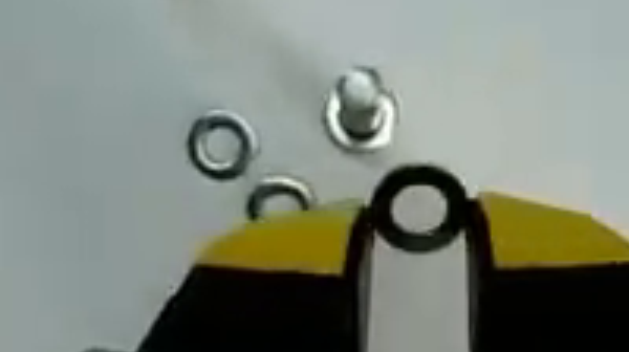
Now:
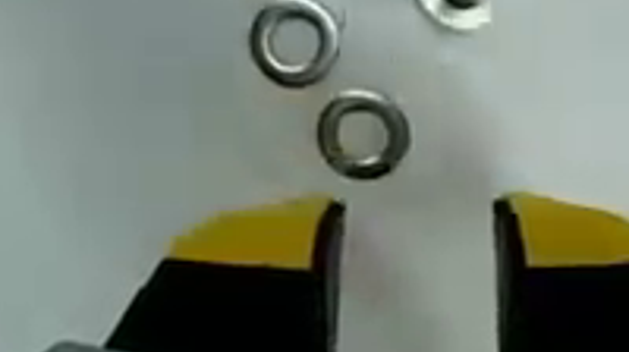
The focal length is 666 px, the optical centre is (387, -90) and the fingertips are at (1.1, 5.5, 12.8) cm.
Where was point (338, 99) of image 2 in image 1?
[262, 185]
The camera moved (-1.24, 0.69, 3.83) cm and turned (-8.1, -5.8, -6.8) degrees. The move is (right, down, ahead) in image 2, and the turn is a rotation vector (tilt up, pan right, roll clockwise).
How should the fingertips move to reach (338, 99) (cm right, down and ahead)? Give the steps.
Match in image 1: (262, 185)
Lens distortion: too large to triangulate
Estimated depth ≈ 13.9 cm
Right of the camera ≈ -1.1 cm
Down from the camera ≈ 4.1 cm
Offset = (right, down, depth) - fingertips = (-1.1, 4.1, 13.9) - (1.1, 5.5, 12.8) = (-2.2, -1.4, 1.1) cm
Would closing now pinch that exact spot? maybe
